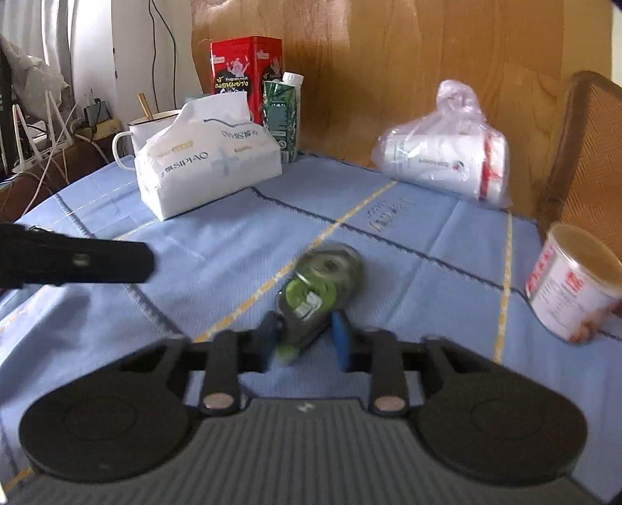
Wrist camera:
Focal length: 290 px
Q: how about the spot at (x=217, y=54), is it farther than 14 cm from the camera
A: yep
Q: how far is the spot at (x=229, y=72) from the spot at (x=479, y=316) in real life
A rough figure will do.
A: They're about 40 cm apart.
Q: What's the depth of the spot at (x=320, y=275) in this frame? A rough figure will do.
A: The spot at (x=320, y=275) sits about 13 cm away.
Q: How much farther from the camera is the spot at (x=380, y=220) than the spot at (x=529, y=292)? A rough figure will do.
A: By about 9 cm.
